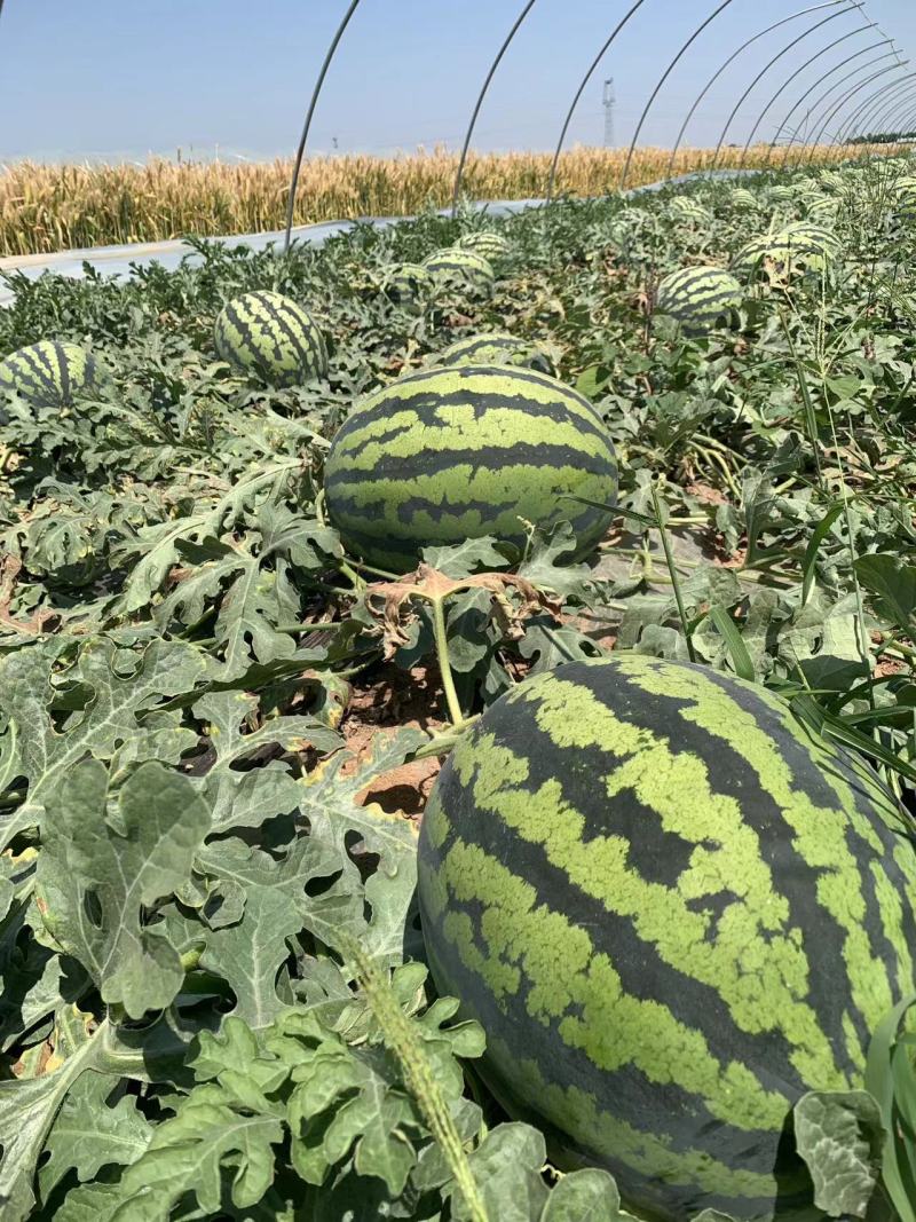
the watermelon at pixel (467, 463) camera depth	115.7 cm
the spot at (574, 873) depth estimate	70.2 cm
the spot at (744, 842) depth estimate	68.6 cm
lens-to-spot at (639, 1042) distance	66.5 cm
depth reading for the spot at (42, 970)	79.3 cm
